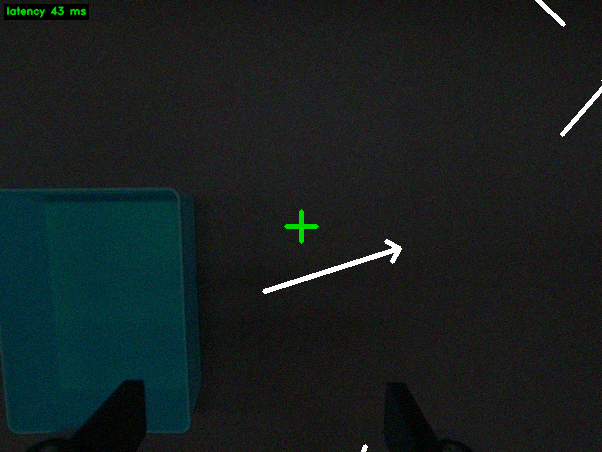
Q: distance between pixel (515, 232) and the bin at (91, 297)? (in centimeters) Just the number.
64.2
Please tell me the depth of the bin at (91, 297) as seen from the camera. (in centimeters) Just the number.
60.4
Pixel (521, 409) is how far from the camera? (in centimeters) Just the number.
63.3
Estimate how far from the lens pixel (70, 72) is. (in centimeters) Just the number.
57.5
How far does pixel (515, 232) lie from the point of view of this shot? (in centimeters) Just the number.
60.5
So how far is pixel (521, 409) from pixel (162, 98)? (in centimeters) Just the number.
72.3
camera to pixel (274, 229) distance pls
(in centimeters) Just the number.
60.0
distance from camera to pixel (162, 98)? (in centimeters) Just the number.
58.0
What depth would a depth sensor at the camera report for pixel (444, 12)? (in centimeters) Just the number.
57.4
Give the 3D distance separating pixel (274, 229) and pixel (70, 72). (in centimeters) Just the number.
36.6
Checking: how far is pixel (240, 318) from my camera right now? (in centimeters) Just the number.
61.2
